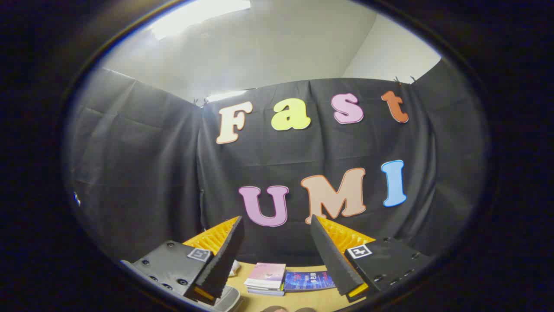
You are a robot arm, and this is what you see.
What's the camera depth reading for point 214,224? Tell me briefly. -> Point 214,224 sits 822 mm from the camera.
Less than 1800 mm between the lens and point 264,221? Return a boolean. -> True
Less than 600 mm from the camera: is that where point 301,134 is? Return a boolean. -> False
What's the range from the camera to point 381,101? Answer in a sentence. -> In this image, the depth of point 381,101 is roughly 693 mm.
Compute the depth of point 224,204 in camera coordinates. Tell me briefly. -> The z-distance from the camera to point 224,204 is 829 mm.
What is the true 3D distance from point 301,134 to point 381,101? Tell me briefly. -> The Euclidean distance from point 301,134 to point 381,101 measures 635 mm.
What is the distance between the camera and point 187,136? Answer in a sentence. -> The estimated depth of point 187,136 from the camera is 814 mm.
